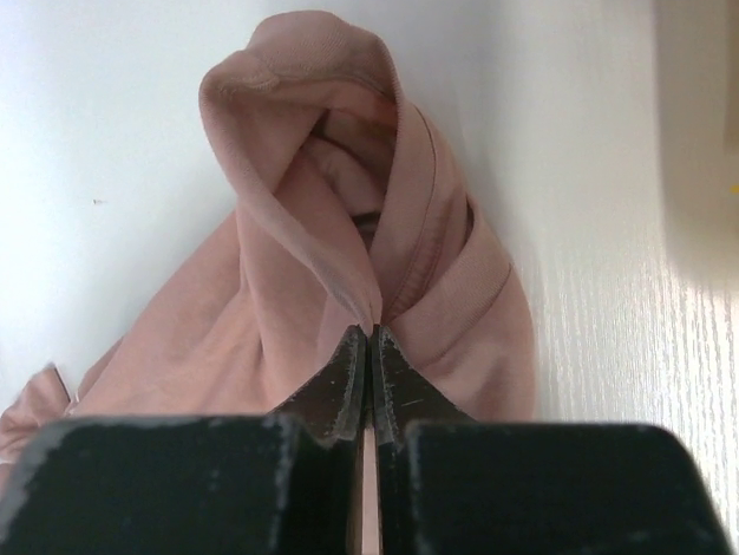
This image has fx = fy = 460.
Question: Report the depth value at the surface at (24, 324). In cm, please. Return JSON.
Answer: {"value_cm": 35.2}

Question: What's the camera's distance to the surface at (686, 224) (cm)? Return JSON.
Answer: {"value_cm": 16.9}

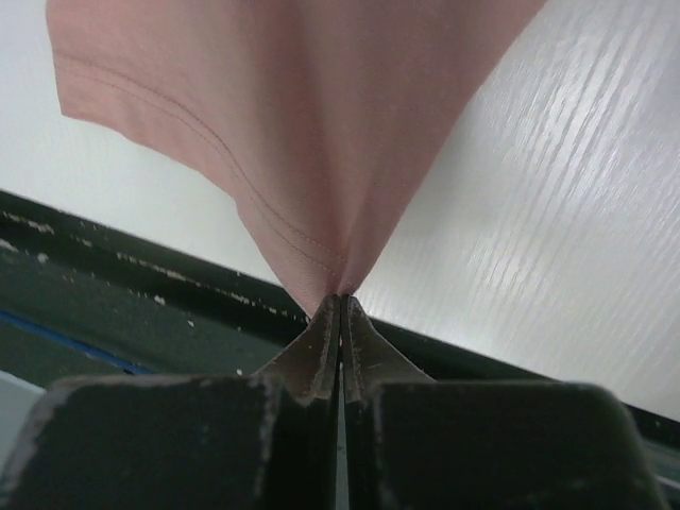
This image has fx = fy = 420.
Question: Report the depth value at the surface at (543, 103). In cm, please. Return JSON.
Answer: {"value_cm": 13.1}

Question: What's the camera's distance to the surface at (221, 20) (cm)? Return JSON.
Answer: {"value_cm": 14.0}

